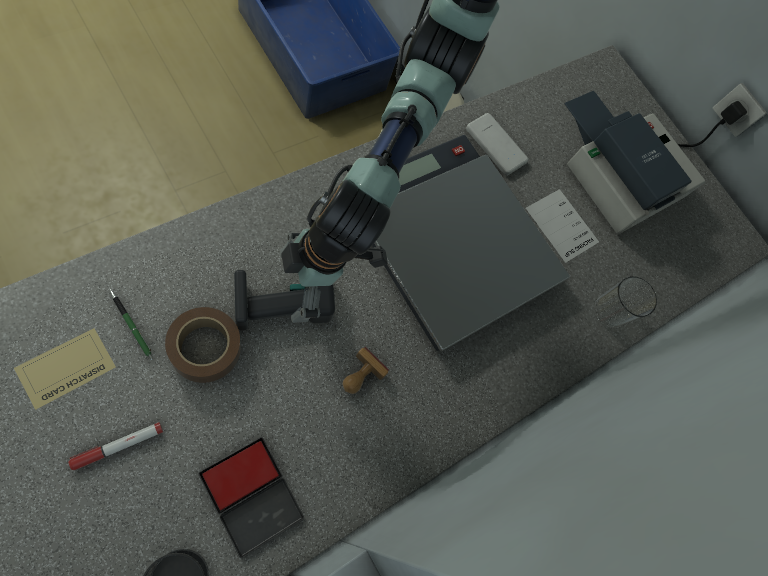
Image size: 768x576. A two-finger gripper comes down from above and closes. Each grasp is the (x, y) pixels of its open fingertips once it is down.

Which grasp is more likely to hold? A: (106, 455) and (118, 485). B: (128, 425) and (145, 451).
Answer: B

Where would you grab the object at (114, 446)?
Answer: [[114, 435], [122, 458]]

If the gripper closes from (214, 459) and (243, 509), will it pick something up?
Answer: Yes

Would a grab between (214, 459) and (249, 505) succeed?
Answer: Yes

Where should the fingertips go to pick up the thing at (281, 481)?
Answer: [[227, 452], [251, 504]]

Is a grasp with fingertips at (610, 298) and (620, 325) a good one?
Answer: No

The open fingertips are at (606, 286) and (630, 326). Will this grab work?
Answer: Yes

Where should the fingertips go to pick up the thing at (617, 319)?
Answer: [[605, 284], [625, 327]]

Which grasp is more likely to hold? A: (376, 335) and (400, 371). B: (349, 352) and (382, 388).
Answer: B

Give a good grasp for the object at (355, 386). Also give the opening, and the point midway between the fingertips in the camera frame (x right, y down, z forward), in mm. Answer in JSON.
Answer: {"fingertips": [[350, 367], [369, 383]], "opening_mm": 43, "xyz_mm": [-42, 152, 1016]}

